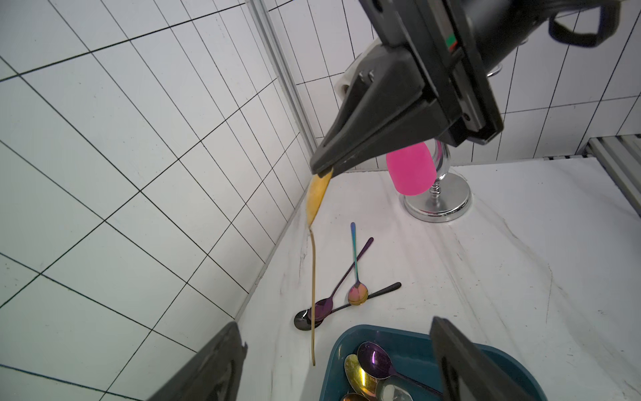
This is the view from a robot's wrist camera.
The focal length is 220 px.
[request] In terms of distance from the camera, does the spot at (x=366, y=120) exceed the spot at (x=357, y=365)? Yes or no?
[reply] no
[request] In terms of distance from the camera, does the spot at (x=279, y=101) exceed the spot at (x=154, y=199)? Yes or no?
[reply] yes
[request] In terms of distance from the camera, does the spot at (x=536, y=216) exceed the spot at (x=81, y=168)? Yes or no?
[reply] yes
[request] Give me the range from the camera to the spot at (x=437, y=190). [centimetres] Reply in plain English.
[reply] In camera coordinates, the spot at (x=437, y=190) has a depth of 50.2 centimetres.
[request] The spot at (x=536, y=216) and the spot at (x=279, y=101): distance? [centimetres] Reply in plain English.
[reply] The actual distance between the spot at (x=536, y=216) and the spot at (x=279, y=101) is close to 65.5 centimetres.
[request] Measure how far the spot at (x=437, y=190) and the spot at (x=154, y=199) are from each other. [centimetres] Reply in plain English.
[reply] In the real scene, the spot at (x=437, y=190) and the spot at (x=154, y=199) are separated by 54.4 centimetres, point to point.
